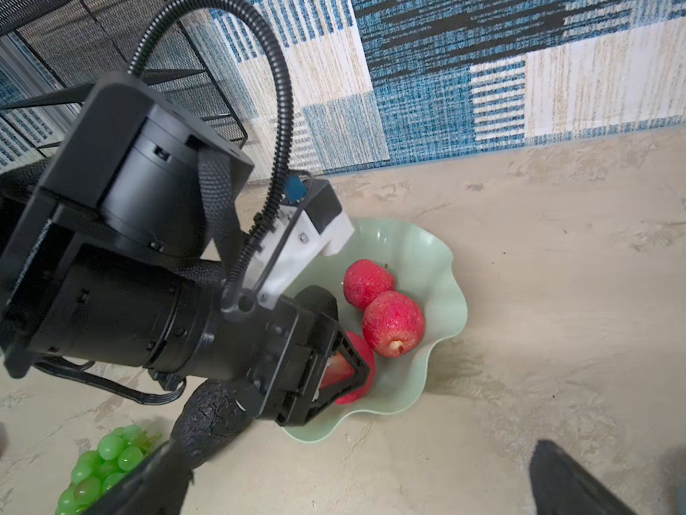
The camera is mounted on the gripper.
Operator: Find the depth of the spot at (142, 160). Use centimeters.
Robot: 14.6cm.
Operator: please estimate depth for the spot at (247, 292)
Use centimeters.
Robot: 19.2cm.
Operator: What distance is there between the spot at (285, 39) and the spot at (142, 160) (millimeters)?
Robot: 463mm.
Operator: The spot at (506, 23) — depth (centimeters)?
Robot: 43.3cm.
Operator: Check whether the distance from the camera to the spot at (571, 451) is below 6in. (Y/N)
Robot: N.
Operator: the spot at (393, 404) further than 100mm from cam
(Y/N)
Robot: Y.
